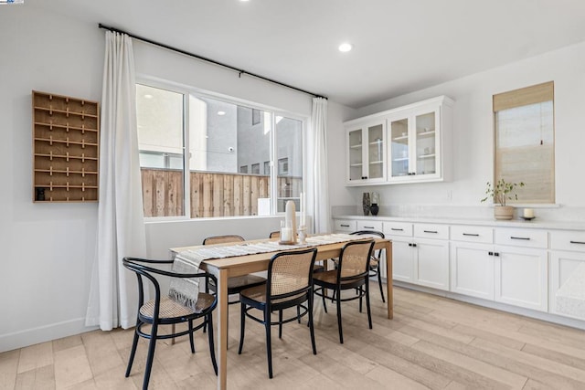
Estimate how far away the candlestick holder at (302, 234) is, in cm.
287.7
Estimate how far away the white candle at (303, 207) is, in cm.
288.1
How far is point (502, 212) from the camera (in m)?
3.46
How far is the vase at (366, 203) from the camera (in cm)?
486.3
